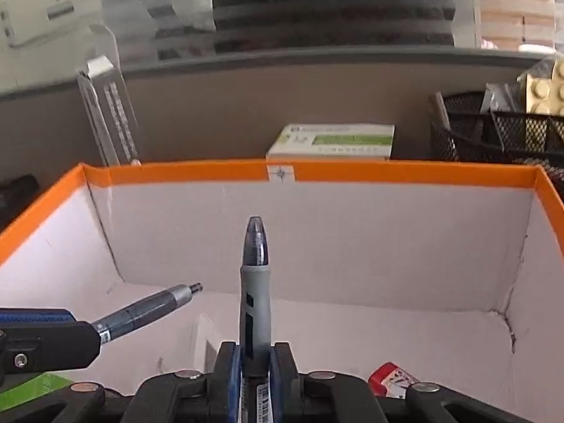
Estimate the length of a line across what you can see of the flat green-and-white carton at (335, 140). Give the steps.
True size ≈ 9.4 cm
Opposite edges: (275, 140), (392, 141)
Apparent size = √((392 - 275)² + (141 - 140)²) = 117 px
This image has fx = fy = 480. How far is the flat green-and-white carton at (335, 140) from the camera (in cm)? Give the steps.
Distance = focal length · true size / apparent size = 480 · 9.4 / 117 = 38.6 cm
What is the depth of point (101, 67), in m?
0.354
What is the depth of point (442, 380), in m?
0.241
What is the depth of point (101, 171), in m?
0.300
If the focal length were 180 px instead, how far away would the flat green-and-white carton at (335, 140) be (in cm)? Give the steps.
Distance = focal length · true size / apparent size = 180 · 9.4 / 117 = 14.5 cm
